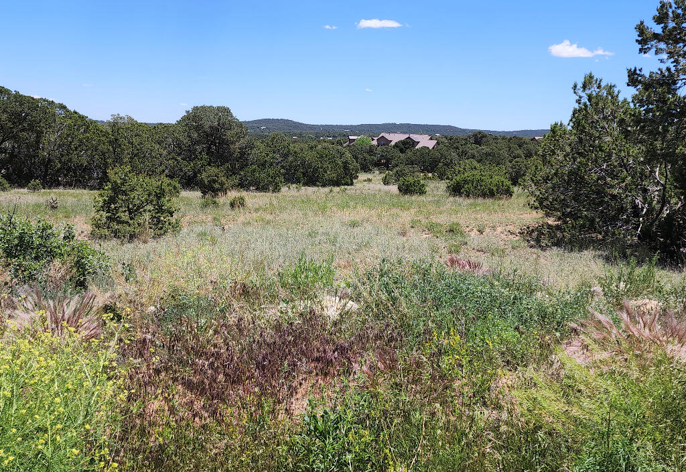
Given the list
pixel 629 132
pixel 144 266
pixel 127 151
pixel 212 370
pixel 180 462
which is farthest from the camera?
pixel 127 151

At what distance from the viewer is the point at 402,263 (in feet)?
19.3

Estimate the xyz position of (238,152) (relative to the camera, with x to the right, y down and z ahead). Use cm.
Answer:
(-805, -645, 3194)

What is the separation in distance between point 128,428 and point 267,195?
20987mm

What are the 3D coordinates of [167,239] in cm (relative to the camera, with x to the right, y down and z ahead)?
(-394, 8, 927)

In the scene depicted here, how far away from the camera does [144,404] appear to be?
2914 mm

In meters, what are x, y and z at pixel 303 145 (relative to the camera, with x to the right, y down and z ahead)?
(-5.02, -11.53, 52.88)

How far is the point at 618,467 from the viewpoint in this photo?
2012 millimetres

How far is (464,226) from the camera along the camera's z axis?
47.3ft

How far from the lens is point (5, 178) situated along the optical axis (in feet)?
100

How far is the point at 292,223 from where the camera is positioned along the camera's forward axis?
13242 millimetres

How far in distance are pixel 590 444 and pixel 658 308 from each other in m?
3.21

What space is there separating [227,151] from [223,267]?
2775cm

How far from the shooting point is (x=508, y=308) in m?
4.12

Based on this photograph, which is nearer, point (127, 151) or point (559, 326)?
point (559, 326)

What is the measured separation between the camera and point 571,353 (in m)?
3.45

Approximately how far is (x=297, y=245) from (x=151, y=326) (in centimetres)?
456

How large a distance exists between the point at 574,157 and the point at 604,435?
36.5 ft

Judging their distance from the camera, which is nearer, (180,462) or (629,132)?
(180,462)

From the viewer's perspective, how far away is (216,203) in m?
17.3

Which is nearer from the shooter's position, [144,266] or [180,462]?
[180,462]

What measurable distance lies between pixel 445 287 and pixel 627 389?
222 centimetres

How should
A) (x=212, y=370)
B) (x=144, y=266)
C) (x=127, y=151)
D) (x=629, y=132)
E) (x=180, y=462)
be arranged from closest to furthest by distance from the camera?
(x=180, y=462) < (x=212, y=370) < (x=144, y=266) < (x=629, y=132) < (x=127, y=151)
